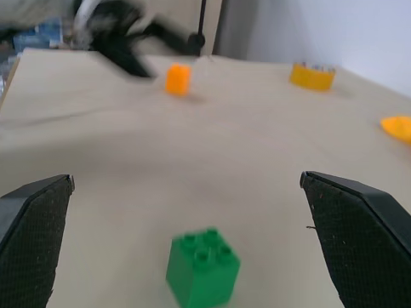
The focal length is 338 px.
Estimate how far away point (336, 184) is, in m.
0.086
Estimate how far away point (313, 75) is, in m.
0.675
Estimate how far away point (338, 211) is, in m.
0.084
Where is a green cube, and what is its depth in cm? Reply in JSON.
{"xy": [203, 270], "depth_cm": 19.1}
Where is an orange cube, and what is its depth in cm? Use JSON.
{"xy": [177, 78], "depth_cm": 53.4}
